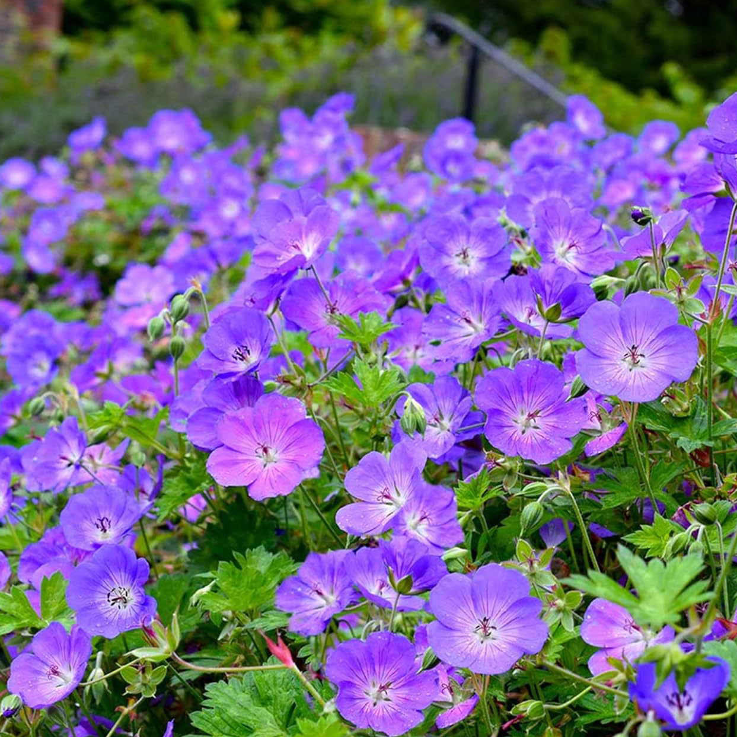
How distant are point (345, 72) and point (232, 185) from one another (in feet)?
10.2

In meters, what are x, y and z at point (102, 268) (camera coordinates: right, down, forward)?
(-0.83, -0.31, 3.17)

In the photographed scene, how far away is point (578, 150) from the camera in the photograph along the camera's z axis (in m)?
2.45

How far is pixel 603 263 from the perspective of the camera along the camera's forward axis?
4.00ft

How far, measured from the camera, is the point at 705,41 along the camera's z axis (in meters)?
22.2

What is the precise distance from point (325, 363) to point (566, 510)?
335 millimetres

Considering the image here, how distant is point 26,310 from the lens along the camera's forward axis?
2882 mm

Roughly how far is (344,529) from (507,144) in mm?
4247

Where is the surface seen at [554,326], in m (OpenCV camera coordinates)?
(0.21, -0.05, 1.17)

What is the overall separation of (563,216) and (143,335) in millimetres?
1273

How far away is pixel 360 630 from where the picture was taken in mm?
1134

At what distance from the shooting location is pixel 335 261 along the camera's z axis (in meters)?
1.74

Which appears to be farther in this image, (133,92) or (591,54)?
(591,54)

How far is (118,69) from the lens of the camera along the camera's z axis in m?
6.20

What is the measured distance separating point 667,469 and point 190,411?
55cm

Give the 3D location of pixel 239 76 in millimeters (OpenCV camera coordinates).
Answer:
(-726, -1639, 5724)

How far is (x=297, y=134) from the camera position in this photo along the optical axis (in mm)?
3005

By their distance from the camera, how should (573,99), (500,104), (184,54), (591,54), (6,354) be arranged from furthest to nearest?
(591,54)
(184,54)
(500,104)
(573,99)
(6,354)

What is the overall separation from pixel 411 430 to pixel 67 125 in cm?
458

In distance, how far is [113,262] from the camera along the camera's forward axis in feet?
10.2

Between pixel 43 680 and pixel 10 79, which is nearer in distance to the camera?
pixel 43 680

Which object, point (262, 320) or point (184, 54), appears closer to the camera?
point (262, 320)

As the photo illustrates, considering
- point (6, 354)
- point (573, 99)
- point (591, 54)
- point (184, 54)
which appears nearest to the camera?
point (6, 354)
